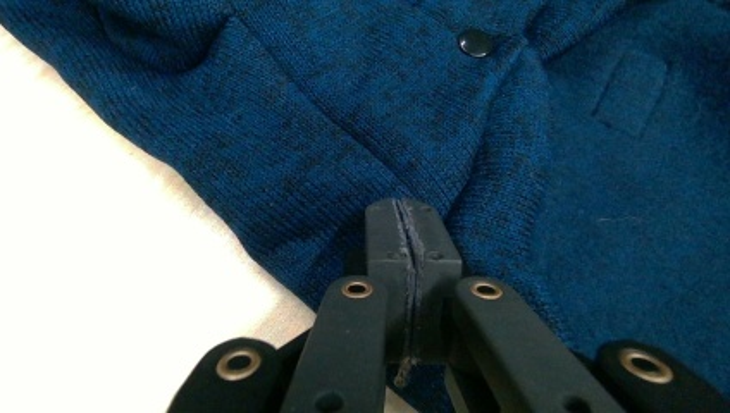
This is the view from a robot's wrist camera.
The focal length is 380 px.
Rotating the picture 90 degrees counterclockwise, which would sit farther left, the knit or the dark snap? the dark snap
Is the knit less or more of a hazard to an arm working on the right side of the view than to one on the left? more
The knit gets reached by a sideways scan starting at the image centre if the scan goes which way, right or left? right
